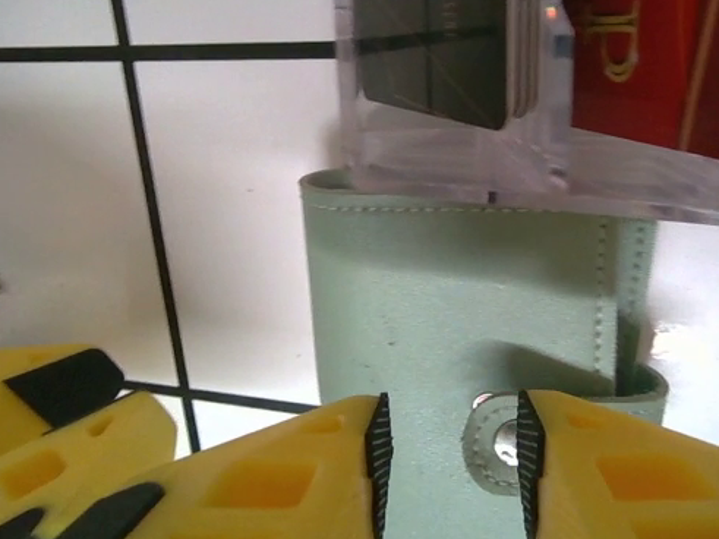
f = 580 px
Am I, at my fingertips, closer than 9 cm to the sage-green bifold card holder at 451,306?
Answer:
Yes.
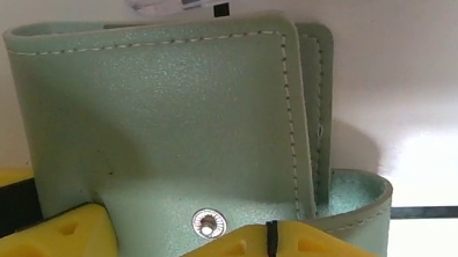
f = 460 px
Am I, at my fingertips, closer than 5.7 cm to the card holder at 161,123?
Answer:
Yes.
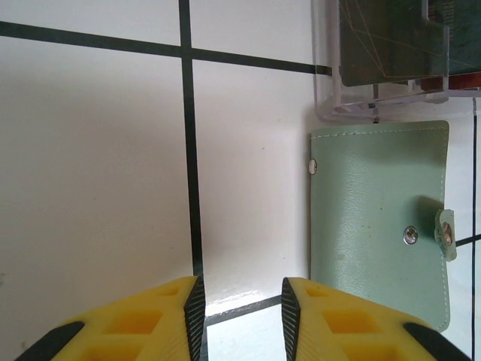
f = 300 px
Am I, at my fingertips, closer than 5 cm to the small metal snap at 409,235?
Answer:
No.
